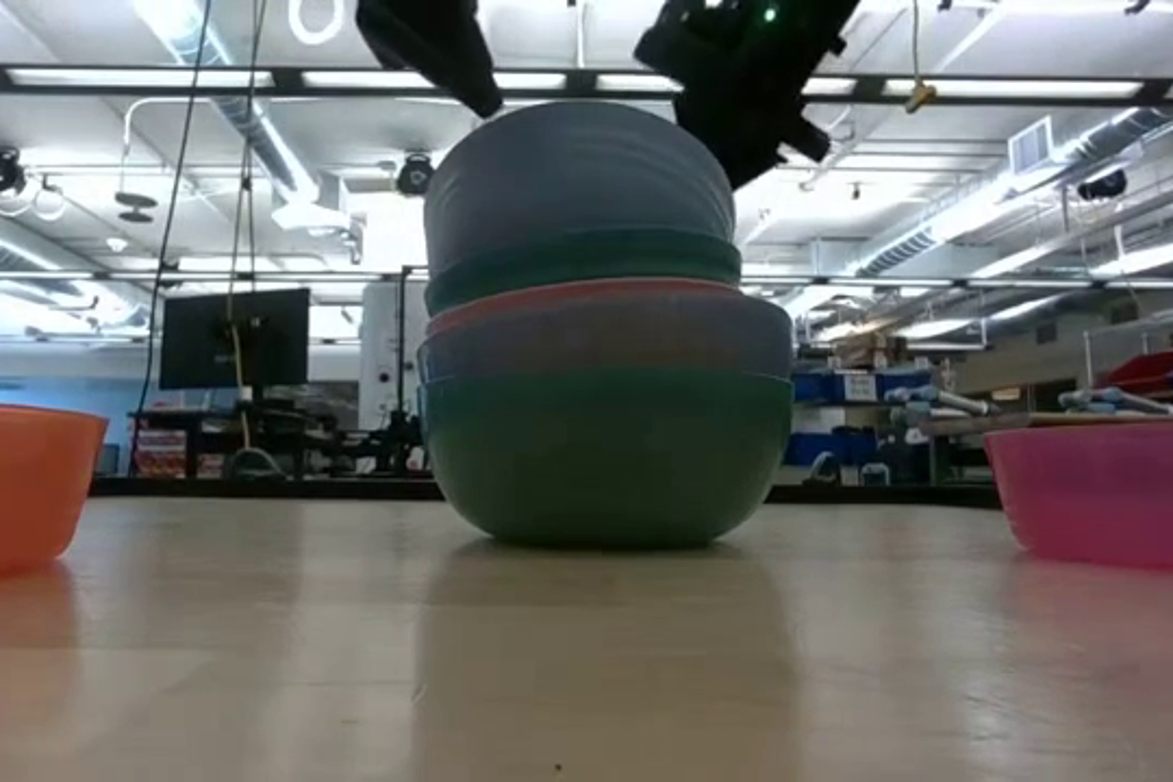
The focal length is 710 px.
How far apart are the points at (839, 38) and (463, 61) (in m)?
0.308
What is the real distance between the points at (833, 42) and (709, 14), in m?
0.082
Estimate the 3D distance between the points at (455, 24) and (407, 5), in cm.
1.9
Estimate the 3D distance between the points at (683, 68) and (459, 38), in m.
0.196
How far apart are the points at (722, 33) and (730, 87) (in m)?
0.069
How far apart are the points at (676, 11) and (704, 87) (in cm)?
10.2
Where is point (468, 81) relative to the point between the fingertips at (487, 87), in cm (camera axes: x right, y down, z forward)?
-0.9, -1.1, 2.0
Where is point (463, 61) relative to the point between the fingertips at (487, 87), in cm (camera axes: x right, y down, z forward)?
-0.9, 0.0, -2.4
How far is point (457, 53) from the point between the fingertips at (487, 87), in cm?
2.7
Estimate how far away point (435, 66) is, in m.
0.322
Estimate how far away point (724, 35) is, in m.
0.468
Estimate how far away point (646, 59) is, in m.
0.435
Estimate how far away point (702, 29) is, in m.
0.481
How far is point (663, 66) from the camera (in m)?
0.425
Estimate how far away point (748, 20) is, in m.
0.460
